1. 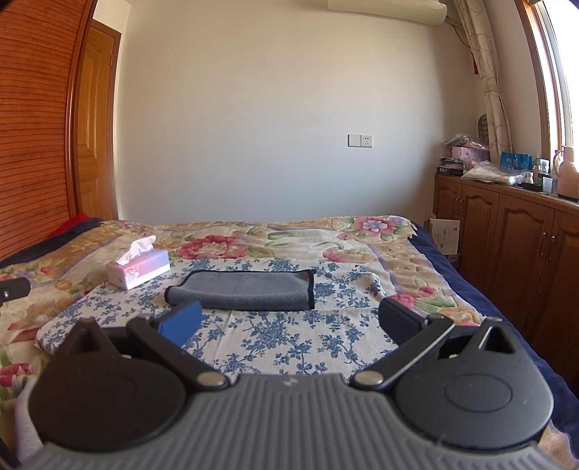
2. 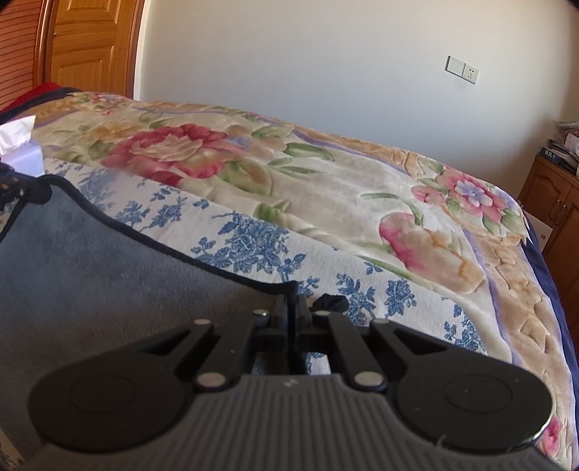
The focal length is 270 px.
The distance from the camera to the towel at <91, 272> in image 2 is 15 cm.
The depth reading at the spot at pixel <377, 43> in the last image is 92 cm.
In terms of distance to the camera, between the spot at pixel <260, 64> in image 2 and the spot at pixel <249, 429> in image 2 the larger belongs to the spot at pixel <260, 64> in image 2.
